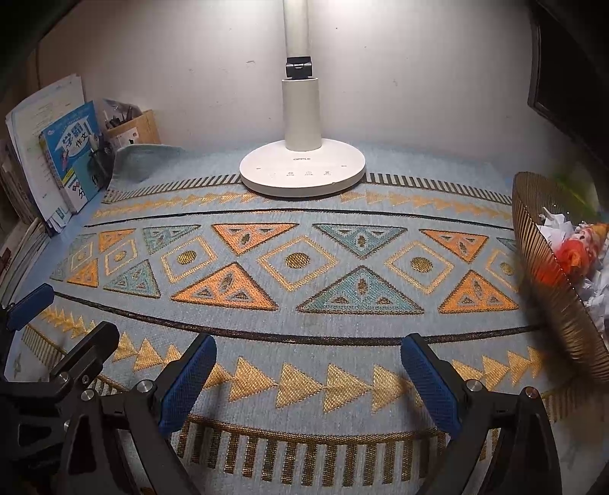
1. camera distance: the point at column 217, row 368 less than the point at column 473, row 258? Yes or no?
Yes.
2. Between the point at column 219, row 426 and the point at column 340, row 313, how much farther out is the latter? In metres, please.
It's 0.045 meters farther away.
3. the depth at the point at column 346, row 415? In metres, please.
0.107 meters, roughly.
